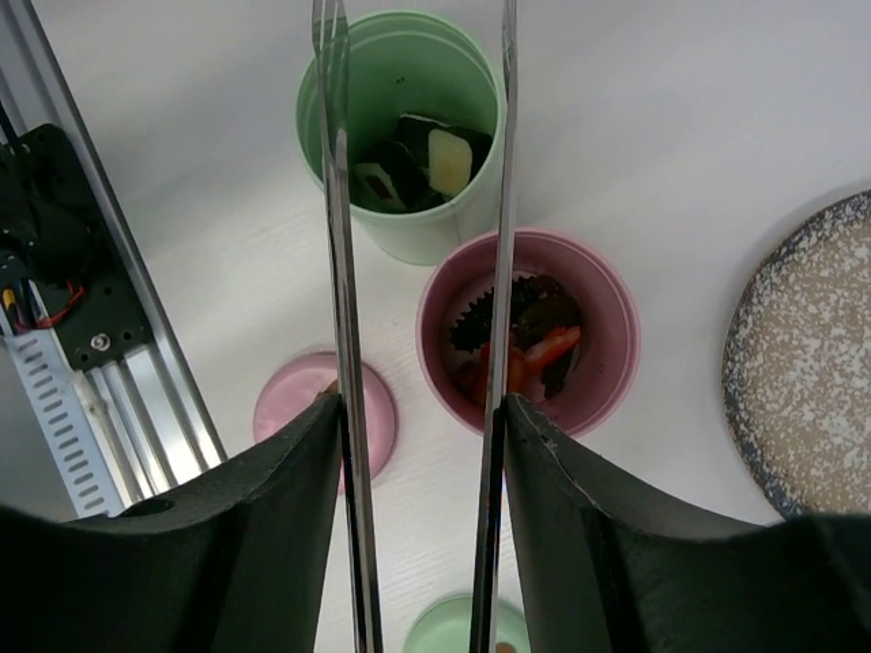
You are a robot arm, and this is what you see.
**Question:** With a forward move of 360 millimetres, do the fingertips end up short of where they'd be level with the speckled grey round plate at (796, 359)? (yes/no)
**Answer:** No

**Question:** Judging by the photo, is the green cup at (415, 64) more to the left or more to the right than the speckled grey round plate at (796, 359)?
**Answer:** Left

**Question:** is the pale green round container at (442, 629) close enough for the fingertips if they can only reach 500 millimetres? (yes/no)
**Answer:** Yes

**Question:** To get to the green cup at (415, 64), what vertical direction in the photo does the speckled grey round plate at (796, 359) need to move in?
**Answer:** Up

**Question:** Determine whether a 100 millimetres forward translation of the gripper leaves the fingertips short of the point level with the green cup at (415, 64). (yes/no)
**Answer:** Yes

